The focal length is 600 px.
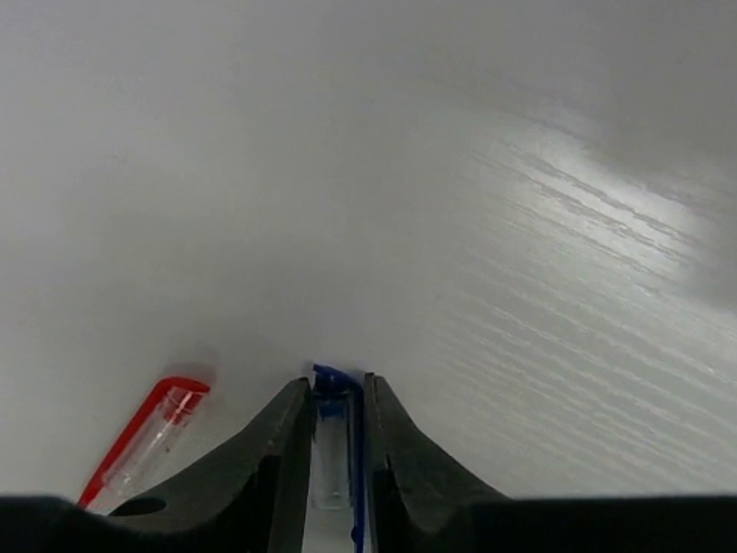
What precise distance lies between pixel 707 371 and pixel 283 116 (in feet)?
0.39

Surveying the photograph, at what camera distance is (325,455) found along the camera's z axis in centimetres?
14.8

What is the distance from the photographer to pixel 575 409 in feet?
0.47

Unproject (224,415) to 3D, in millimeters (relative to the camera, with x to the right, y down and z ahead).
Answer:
(-37, 36, 152)

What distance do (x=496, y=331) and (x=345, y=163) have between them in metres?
0.06

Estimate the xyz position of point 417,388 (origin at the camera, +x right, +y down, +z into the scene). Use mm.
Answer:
(12, 28, 148)

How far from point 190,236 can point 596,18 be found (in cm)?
11.1

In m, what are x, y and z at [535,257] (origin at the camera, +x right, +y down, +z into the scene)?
(0.040, -0.004, 0.146)

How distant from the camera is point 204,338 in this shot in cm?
15.3

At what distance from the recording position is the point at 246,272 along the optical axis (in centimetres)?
15.2

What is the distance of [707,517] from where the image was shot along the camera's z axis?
33 mm

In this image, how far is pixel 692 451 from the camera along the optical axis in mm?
142

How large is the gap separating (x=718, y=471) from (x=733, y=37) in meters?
0.10

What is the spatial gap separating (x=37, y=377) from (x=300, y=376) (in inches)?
2.82

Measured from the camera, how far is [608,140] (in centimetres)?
14.4

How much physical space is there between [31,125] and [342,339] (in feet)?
0.32

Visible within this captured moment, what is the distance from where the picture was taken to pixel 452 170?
0.15 meters

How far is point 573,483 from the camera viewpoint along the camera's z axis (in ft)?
0.47
